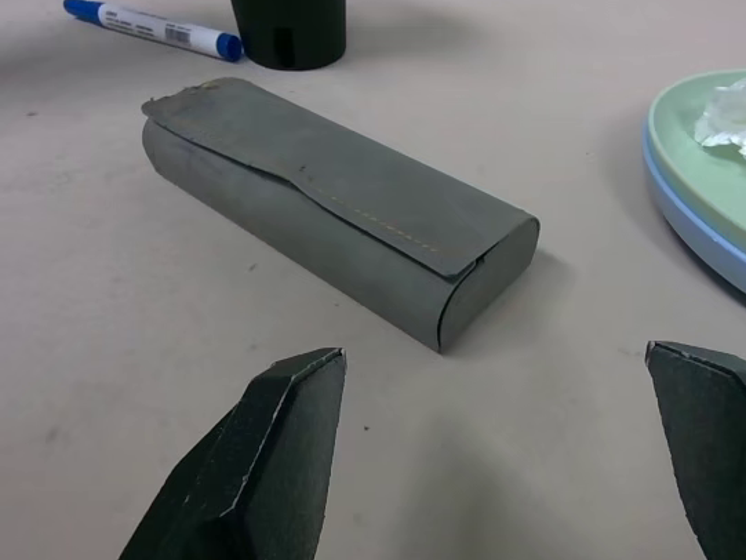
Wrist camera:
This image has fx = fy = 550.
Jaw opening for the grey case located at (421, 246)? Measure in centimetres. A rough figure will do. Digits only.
5

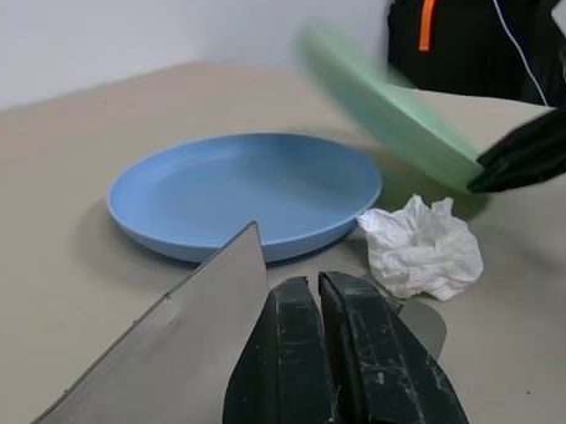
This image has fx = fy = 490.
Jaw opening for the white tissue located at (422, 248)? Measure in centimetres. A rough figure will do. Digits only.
5

